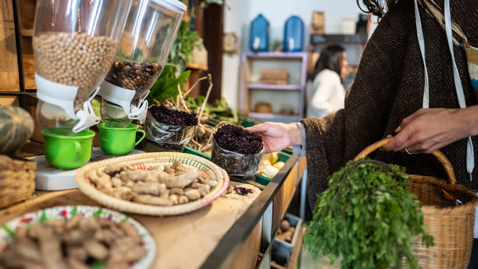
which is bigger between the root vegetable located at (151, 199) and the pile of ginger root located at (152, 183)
the pile of ginger root

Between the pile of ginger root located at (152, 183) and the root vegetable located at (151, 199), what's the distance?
43 millimetres

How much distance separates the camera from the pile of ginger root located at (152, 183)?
679 millimetres

